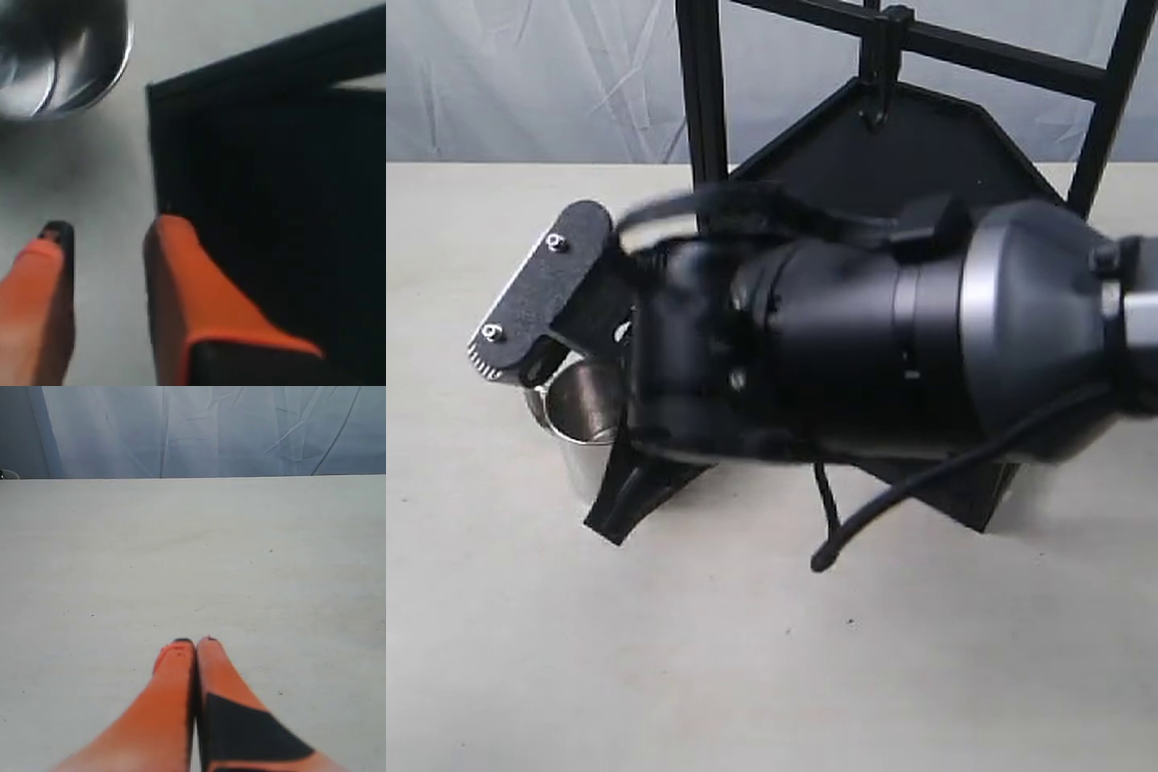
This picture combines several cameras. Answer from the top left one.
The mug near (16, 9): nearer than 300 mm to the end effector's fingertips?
yep
